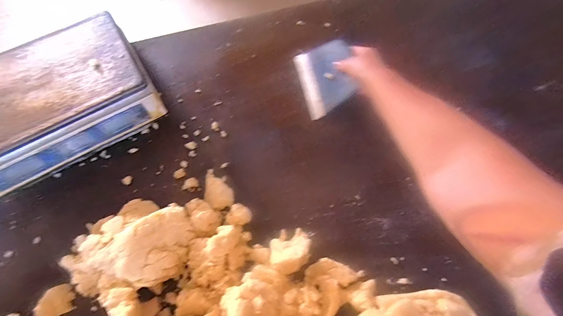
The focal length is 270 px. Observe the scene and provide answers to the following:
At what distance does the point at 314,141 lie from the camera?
56.1cm

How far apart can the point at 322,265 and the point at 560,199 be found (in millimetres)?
279

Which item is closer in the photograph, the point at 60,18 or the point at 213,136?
the point at 213,136

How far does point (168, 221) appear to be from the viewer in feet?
1.37

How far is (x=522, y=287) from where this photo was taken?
0.669ft

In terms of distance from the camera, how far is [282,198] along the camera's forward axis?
51.0 centimetres

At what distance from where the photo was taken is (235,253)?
1.383 ft

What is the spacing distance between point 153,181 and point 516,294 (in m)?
0.53

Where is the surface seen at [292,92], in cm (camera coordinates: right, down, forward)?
(2.4, -14.3, 59.2)

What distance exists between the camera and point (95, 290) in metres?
0.41

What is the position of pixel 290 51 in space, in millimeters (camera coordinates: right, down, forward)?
(22, -252, 642)

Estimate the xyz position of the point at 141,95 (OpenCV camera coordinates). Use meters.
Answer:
(-0.255, -0.114, 0.497)

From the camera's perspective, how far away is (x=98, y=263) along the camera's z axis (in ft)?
1.30

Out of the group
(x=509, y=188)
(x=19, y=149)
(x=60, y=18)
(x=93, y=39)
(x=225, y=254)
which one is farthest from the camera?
(x=60, y=18)

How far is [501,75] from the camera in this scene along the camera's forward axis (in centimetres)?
55.0

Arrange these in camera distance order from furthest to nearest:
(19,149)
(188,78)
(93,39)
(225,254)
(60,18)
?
(60,18), (188,78), (93,39), (19,149), (225,254)

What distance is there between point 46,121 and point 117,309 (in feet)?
1.10

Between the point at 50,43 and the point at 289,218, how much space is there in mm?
575

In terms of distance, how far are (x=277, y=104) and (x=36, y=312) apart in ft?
1.76

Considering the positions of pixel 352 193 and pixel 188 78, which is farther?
pixel 188 78

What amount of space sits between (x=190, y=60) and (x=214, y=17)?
1198mm

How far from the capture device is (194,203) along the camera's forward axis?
465 millimetres
